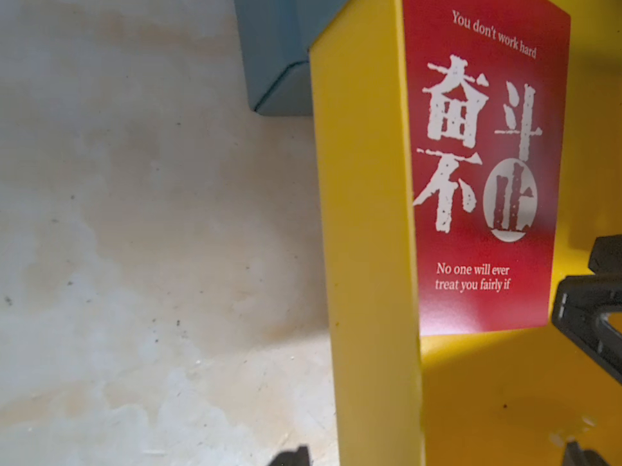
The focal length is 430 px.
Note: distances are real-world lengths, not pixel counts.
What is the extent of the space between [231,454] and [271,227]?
0.097 meters

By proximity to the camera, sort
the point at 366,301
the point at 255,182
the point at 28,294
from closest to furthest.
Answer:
the point at 366,301
the point at 28,294
the point at 255,182

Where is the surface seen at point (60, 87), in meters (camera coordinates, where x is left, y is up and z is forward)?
(0.090, 0.052, 0.192)

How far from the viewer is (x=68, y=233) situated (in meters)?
0.193

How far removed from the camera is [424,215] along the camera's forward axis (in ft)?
0.467

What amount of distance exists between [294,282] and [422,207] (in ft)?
0.314

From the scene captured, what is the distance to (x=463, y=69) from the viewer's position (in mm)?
140

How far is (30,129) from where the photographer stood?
189mm

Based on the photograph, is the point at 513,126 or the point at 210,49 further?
the point at 210,49

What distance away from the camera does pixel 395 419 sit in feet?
0.342

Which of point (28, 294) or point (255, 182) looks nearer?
point (28, 294)

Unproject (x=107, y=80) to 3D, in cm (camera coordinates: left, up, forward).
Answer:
(7.7, 5.8, 19.6)

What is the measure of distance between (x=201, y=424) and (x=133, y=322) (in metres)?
0.051

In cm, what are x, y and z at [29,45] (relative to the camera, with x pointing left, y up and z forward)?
(9.9, 6.6, 18.9)

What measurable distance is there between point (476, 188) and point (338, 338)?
2.76 inches

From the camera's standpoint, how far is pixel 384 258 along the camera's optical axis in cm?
9.9

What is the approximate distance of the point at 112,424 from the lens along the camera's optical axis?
0.652ft

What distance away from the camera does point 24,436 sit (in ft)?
0.625

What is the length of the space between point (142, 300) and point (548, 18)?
199 millimetres

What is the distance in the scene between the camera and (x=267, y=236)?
21.7cm

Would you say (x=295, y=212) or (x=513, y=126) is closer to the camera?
(x=513, y=126)

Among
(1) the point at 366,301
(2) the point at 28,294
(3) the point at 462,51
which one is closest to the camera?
(1) the point at 366,301

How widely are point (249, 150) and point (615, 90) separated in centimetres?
18.5
